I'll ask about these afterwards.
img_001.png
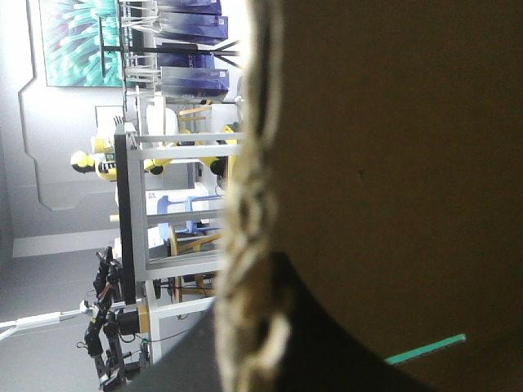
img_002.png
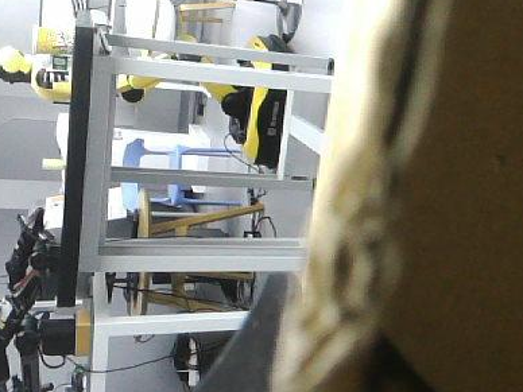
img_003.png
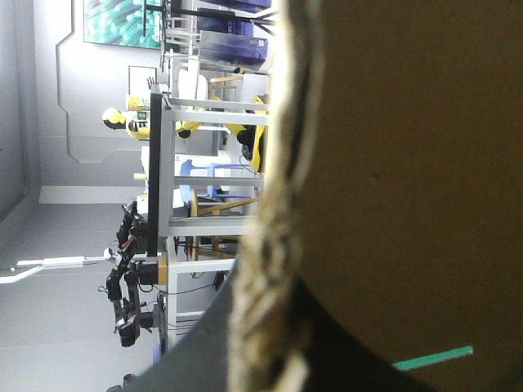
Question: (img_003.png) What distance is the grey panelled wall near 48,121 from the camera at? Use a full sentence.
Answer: The picture puts the grey panelled wall near 48,121 at a depth of 5.23 metres.

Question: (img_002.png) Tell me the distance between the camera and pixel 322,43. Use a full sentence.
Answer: The distance from the camera to pixel 322,43 comes out to 3.15 metres.

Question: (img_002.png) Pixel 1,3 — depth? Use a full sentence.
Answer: The estimated depth of pixel 1,3 from the camera is 5.04 metres.

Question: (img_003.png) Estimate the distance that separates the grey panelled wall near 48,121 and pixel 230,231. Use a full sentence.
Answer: Going straight from the grey panelled wall near 48,121 to pixel 230,231 covers 4.14 metres.

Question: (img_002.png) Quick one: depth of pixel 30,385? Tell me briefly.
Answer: The depth of pixel 30,385 is 2.17 metres.

